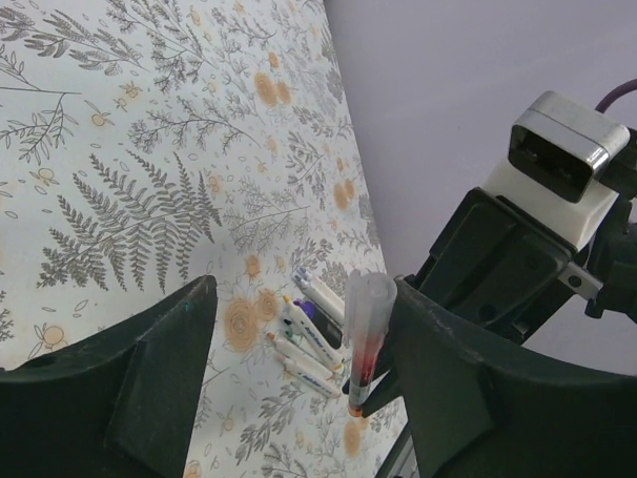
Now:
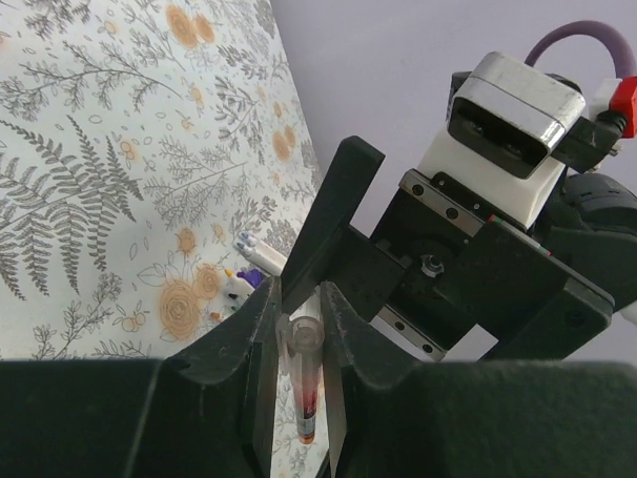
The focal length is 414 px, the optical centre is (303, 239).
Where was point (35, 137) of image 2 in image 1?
[149, 165]
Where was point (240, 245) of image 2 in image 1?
[297, 277]
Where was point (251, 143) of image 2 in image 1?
[315, 190]
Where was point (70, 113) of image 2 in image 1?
[176, 151]
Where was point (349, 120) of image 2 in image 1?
[405, 178]
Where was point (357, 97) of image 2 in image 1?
[414, 157]
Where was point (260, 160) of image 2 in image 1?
[321, 206]
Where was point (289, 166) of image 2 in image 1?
[346, 215]
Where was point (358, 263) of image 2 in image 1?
moved
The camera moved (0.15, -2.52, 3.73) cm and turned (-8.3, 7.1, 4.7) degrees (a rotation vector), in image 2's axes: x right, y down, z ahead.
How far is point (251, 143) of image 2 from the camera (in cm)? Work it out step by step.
Same point in image 1: (315, 190)
Lens distortion: small
Corrected for the turn = (315, 190) rotated by (8.3, -7.1, -4.7) degrees = (256, 129)
Parallax in y = 129 - 143 = -14 px
Pixels from centre = 129 - 239 = -110 px
Depth = (focal length * move down - pixels from centre * move ahead) / parallax = (414 * (-2.52) - (-110) * 3.73) / (-14) = (-1043.28 - (-410.3)) / (-14) = -632.98 / (-14) = 45.2 cm
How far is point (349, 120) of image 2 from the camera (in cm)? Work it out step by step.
Same point in image 1: (405, 178)
Lens distortion: small
Corrected for the turn = (405, 178) rotated by (8.3, -7.1, -4.7) degrees = (347, 111)
Parallax in y = 111 - 120 = -9 px, too small to triangulate
Depth ≈ 64.0 cm
